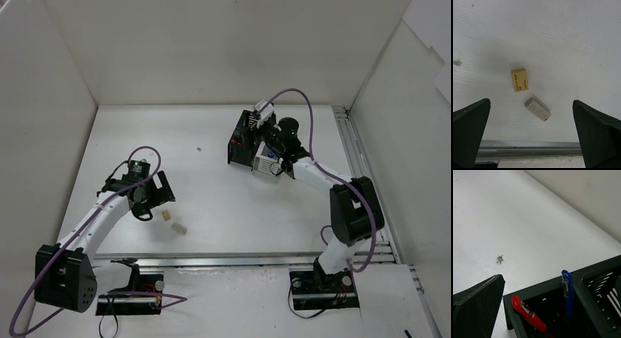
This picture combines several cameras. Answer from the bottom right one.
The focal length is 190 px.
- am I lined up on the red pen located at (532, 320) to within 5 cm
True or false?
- False
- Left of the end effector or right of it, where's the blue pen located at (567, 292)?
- Right
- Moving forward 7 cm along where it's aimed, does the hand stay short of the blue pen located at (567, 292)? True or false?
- False
